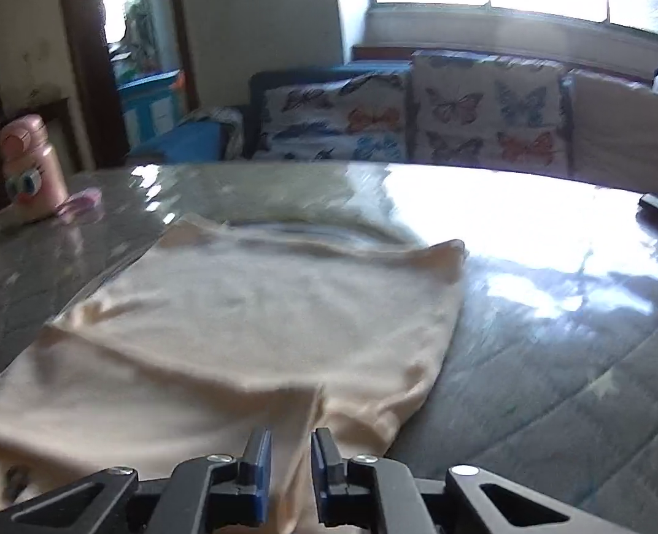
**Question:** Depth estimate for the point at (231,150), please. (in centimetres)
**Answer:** Approx. 180.2 cm

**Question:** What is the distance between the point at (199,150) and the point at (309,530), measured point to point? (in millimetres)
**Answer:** Approx. 1668 mm

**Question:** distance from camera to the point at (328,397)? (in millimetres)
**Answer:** Approx. 239 mm

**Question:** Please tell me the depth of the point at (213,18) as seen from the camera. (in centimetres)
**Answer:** Approx. 198.5 cm

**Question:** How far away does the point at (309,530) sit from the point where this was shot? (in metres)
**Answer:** Approx. 0.146 m

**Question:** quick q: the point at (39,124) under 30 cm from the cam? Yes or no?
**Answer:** No

